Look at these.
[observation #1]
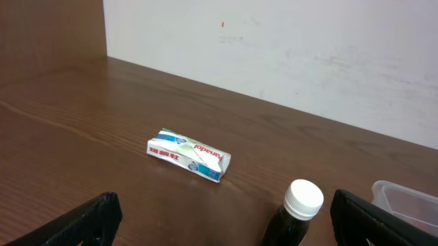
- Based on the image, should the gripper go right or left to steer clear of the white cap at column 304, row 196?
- Left.
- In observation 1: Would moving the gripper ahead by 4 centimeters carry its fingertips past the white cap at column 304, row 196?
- Nope.
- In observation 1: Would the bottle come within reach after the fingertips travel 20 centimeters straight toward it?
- Yep.
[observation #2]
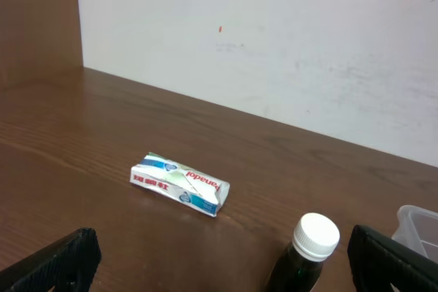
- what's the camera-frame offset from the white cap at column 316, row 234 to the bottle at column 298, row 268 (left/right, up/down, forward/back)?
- Left 1.0 centimeters, down 2.7 centimeters, forward 0.7 centimeters.
